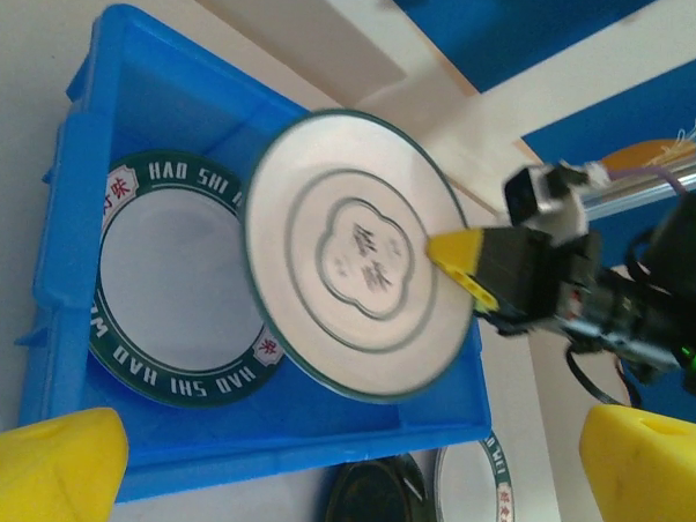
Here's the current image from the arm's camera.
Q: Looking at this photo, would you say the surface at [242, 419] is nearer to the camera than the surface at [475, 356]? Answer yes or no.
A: Yes
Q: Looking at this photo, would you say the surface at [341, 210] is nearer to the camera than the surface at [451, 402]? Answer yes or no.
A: Yes
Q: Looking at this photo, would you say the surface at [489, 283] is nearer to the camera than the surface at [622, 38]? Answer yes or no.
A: Yes
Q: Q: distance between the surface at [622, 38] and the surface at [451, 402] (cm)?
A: ~44.1 cm
